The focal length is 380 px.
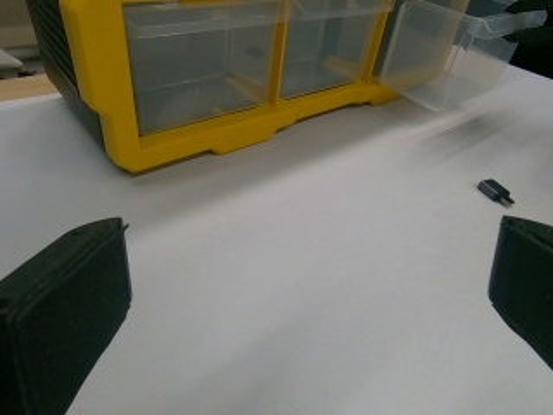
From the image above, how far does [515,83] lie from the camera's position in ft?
1.655

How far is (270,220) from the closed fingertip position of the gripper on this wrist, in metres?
0.127

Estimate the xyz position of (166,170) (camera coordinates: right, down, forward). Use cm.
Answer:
(-7.8, -2.7, 26.6)

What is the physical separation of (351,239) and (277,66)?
0.146 m

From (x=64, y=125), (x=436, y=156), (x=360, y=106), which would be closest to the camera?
(x=64, y=125)

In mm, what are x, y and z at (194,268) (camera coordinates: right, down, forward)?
(-44, 33, 203)

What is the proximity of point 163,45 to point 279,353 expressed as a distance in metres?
0.184

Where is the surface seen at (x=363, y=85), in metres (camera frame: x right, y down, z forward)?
(0.085, -0.119, 0.368)

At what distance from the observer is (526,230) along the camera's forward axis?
8.2 centimetres

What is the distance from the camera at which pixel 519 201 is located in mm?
291

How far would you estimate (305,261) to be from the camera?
21.6 cm

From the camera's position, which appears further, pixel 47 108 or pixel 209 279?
pixel 47 108

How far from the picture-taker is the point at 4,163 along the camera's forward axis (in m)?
0.251

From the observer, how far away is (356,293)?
0.204 meters

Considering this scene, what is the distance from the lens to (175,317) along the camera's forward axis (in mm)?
179

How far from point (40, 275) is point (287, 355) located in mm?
130

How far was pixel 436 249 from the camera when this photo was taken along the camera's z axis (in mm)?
238

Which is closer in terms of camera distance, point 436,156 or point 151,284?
point 151,284

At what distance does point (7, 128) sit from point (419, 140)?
34.3 centimetres

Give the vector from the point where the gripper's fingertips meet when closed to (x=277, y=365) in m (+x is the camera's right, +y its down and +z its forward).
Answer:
(-0.007, 0.063, 0.053)

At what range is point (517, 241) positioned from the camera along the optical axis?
0.271 ft

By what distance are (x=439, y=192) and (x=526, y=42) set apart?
0.510 ft

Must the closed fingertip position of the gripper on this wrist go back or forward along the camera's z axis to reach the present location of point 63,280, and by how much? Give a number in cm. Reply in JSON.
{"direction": "back", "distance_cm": 5.0}

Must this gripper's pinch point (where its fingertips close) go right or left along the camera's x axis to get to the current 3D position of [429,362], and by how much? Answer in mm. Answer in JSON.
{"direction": "right", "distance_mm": 65}

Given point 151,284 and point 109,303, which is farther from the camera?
point 151,284

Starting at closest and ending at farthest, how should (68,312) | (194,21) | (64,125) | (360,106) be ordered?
(68,312) → (194,21) → (64,125) → (360,106)

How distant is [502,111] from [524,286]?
16.32 inches
